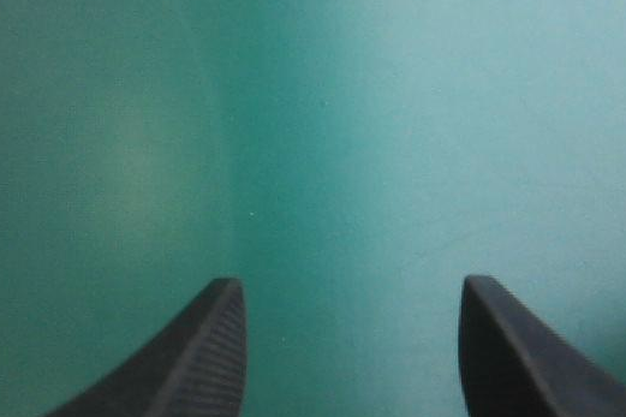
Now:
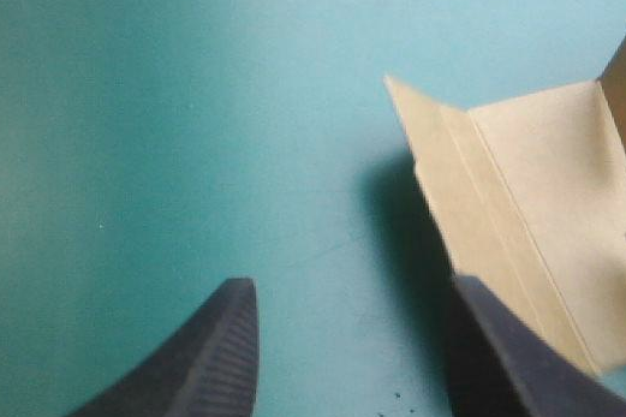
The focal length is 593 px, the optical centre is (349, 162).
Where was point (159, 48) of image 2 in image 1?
[296, 50]
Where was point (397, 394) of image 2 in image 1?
hidden
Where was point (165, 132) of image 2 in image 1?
[304, 128]
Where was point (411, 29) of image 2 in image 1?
[538, 19]
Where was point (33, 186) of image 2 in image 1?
[195, 178]
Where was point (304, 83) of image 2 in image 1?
[431, 78]
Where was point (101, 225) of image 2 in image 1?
[252, 212]
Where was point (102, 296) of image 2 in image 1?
[256, 275]
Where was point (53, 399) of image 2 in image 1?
hidden
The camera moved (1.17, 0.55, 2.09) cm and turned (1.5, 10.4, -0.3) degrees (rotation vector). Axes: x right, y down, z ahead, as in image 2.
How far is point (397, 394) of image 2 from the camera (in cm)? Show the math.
Same point in image 1: hidden, so can't triangulate
Estimated depth ~ 32.2 cm
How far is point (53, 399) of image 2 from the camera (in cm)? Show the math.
Same point in image 1: hidden, so can't triangulate
Estimated depth ~ 29.9 cm
